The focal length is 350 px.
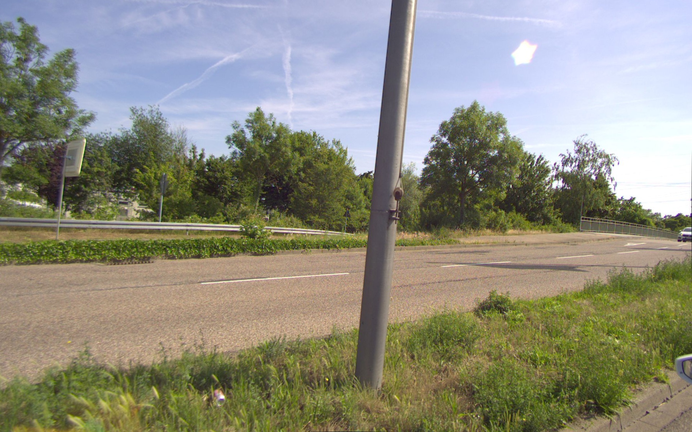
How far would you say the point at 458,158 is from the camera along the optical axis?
2033 centimetres

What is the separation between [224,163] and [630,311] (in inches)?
1020

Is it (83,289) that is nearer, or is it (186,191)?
(83,289)

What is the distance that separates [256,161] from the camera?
21409 millimetres

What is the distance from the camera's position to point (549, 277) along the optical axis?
805cm

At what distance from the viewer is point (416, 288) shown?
21.0 feet

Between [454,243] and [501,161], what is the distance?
7.78 meters

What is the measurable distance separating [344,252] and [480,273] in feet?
14.9

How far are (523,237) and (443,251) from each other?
9591 mm

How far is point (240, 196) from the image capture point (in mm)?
27048

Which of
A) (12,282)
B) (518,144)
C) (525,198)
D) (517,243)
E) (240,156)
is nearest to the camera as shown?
(12,282)

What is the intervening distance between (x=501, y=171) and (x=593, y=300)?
56.5ft

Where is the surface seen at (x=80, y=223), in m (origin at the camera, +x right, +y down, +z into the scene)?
(-11.26, 0.21, 14.90)

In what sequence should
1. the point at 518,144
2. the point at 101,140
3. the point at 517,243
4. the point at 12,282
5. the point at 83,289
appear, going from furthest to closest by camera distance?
the point at 101,140
the point at 518,144
the point at 517,243
the point at 12,282
the point at 83,289

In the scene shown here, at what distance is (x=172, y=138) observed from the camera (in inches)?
1398

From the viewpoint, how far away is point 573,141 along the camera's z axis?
32.5 metres

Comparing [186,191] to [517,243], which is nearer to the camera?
[517,243]

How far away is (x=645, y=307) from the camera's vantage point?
16.7 feet

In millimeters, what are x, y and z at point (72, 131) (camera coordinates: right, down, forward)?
(-11542, -3486, 14844)

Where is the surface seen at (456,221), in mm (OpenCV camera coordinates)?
(6322, 190, 20772)

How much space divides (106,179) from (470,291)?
35681 mm

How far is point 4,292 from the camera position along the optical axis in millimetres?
5303

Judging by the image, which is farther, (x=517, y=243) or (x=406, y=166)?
(x=406, y=166)
